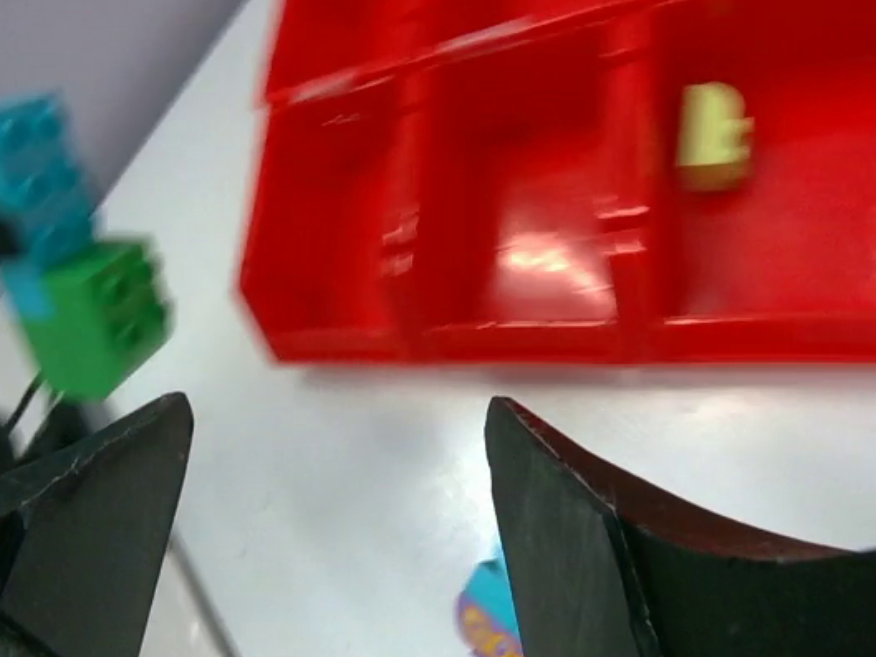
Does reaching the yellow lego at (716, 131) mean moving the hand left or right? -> Right.
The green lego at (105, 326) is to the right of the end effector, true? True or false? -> False.
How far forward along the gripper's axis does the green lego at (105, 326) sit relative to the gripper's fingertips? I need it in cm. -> Approx. 4.5cm.
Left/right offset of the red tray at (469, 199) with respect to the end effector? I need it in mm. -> Right by 74mm.
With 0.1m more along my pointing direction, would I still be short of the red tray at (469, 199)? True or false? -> True.
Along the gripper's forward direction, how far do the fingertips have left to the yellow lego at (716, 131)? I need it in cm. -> Approx. 20.8cm.
